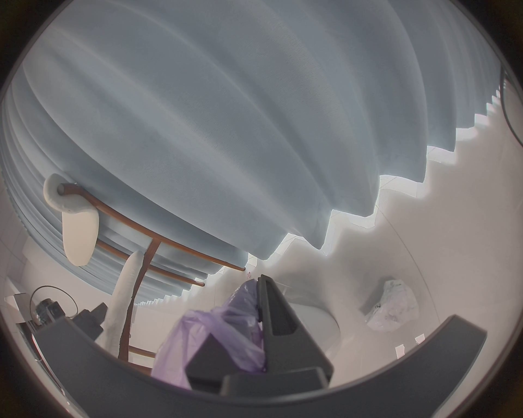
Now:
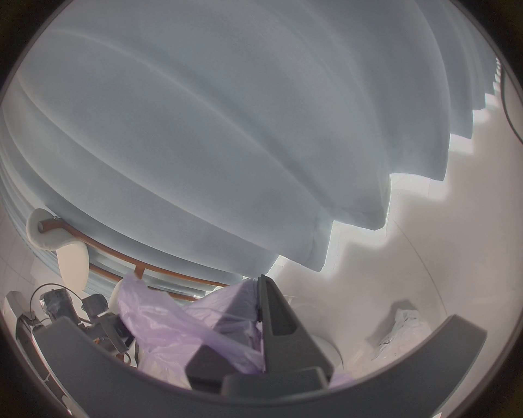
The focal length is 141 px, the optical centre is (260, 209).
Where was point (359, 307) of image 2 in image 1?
[352, 279]
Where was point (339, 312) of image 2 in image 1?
[335, 285]
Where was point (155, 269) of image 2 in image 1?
[171, 243]
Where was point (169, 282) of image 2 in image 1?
[175, 262]
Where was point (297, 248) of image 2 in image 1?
[306, 223]
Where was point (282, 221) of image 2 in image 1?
[298, 199]
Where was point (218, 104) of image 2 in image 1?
[266, 109]
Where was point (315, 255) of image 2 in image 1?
[317, 233]
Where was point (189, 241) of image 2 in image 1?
[214, 215]
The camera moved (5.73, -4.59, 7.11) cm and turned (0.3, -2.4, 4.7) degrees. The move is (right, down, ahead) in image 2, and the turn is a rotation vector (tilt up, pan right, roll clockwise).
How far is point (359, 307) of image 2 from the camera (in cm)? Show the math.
In image 1: (352, 279)
Lens distortion: too large to triangulate
Depth: about 23.0 cm
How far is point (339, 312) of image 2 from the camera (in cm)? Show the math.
In image 1: (335, 285)
Lens distortion: too large to triangulate
Depth: about 25.5 cm
